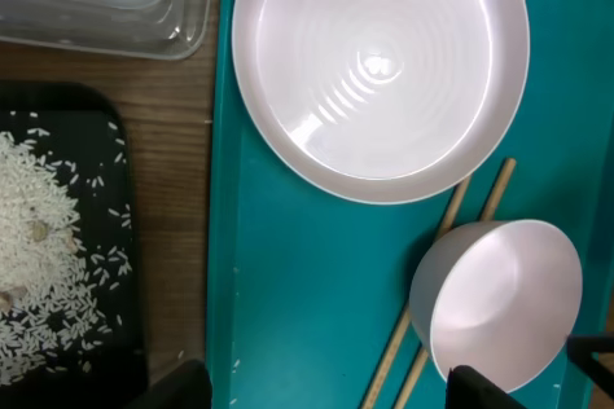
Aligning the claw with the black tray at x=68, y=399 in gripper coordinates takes 16cm left and 14cm down.
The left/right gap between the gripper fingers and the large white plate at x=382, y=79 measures 3cm right.
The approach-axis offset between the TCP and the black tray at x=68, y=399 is 12cm.
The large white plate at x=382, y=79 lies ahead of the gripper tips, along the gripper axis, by 22cm.
